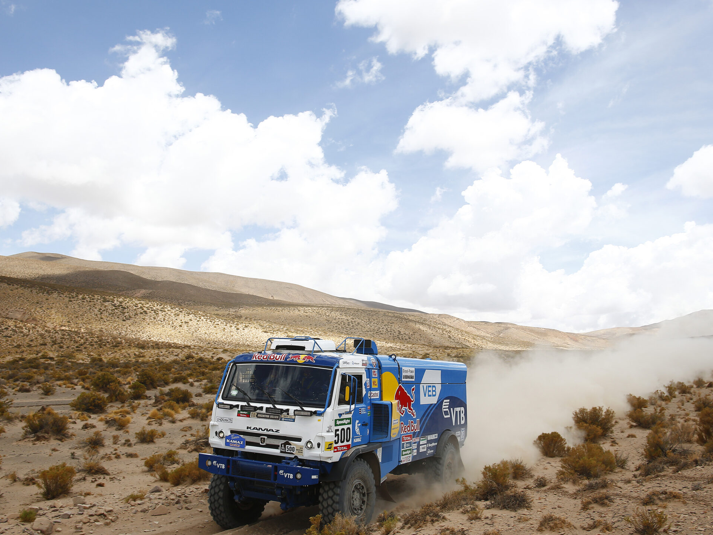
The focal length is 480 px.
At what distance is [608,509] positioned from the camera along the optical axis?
329 inches

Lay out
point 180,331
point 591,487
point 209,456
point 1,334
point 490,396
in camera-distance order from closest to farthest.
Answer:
point 209,456, point 591,487, point 490,396, point 1,334, point 180,331

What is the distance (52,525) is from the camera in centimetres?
888

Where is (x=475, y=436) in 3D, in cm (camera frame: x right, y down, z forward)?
(435, 619, 1711)

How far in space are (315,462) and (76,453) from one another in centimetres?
1020

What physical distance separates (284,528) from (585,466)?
7.23 meters

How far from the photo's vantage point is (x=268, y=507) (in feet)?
34.5

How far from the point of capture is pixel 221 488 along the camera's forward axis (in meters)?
8.73

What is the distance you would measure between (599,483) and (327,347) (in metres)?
6.57

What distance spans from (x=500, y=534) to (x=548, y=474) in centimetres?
549

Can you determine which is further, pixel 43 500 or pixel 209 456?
pixel 43 500

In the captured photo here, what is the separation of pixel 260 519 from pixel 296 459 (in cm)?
274

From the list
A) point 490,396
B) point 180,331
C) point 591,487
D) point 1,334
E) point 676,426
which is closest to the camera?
point 591,487

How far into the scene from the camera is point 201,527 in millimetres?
9116

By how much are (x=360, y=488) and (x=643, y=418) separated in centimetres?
1466

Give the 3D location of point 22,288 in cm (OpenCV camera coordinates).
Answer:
(-4583, 311, 6829)

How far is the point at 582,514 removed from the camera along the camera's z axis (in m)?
8.25

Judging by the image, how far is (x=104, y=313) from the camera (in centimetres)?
6819

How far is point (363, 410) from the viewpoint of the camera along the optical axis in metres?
8.84

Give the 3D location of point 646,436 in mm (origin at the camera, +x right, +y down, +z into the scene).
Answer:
(9841, 5746, 15731)

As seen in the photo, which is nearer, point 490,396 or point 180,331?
point 490,396

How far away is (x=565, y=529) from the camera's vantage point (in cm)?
748

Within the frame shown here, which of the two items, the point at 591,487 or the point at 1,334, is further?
the point at 1,334
